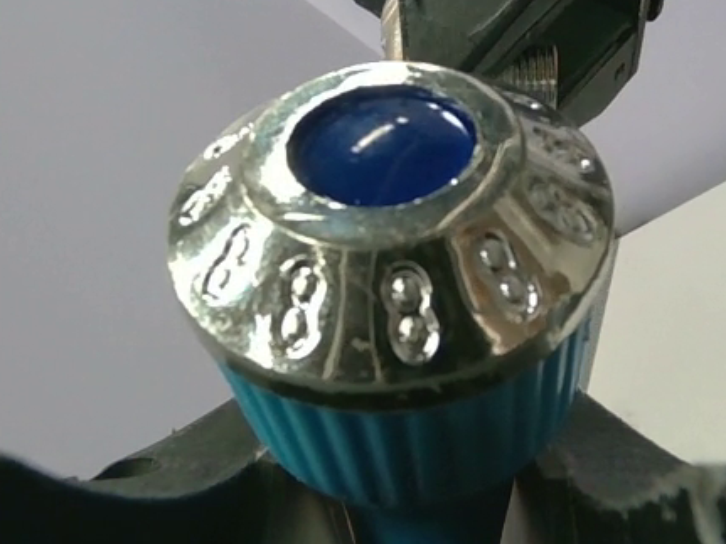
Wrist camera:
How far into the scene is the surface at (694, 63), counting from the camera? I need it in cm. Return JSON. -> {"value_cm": 82.8}
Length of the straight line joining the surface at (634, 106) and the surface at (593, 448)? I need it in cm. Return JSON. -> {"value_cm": 92.9}
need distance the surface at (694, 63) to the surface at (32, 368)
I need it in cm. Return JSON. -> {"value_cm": 77.7}
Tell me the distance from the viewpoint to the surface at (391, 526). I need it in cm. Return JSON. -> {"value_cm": 8.0}
